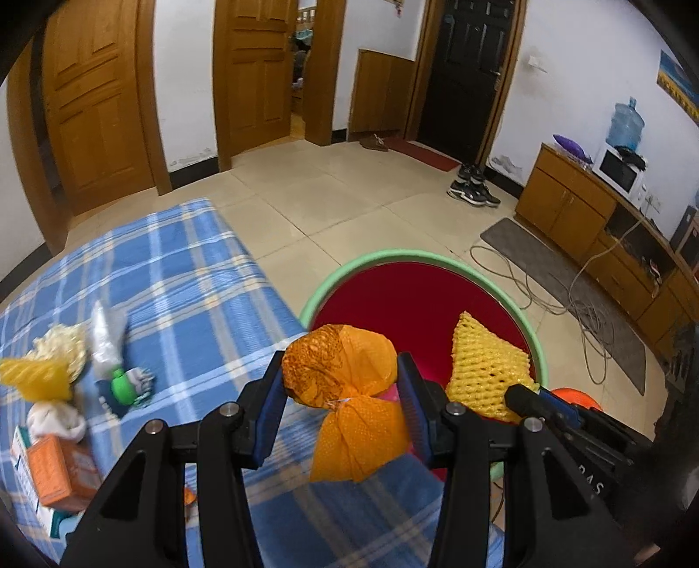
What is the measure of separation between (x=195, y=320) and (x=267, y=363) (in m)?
0.074

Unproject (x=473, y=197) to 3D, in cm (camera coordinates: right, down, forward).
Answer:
(83.3, -59.8, 155.1)

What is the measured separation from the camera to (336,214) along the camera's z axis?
1.316 m

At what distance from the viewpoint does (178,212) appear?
28.6cm

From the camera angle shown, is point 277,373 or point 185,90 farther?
point 185,90

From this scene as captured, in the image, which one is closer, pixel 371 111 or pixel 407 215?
pixel 407 215

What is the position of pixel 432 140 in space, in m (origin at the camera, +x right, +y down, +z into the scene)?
(0.894, -1.531, 2.377)

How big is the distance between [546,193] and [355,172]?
1.275m

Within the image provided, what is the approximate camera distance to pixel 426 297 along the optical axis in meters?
0.322

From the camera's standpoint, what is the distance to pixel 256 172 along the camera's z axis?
159.4 cm

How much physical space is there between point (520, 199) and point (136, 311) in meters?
1.925

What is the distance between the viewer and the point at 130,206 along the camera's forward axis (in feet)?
4.151

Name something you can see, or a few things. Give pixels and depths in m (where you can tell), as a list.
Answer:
- orange mesh bag (345, 393)
- bin (535, 350): 0.214 m
- orange box (55, 474)
- yellow net (37, 376)
- green-capped tube (112, 354)
- blue plaid table (175, 280): 0.216 m

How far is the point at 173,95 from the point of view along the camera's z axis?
0.990m

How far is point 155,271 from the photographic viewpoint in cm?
21.9

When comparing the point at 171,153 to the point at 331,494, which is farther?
the point at 171,153

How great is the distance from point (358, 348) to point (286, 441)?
0.285 ft

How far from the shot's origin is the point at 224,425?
0.212ft
